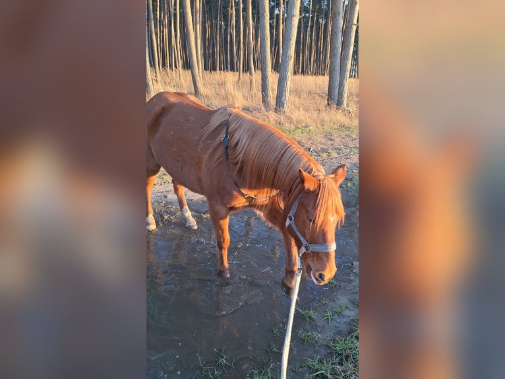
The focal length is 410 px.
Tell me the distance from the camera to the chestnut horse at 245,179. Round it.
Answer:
2.7 m
